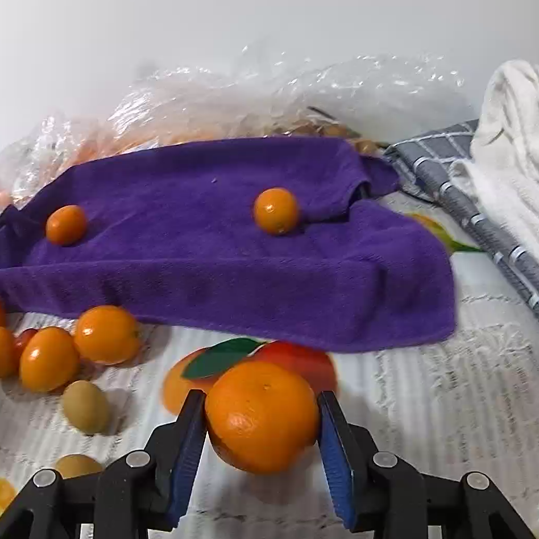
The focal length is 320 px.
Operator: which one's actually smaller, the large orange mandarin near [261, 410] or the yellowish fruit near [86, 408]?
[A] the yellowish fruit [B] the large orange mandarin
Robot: A
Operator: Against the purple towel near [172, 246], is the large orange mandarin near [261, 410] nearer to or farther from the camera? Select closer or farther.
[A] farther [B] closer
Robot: B
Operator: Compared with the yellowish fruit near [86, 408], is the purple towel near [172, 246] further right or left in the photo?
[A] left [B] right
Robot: B
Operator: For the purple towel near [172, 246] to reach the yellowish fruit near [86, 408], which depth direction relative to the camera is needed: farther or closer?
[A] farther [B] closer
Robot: B
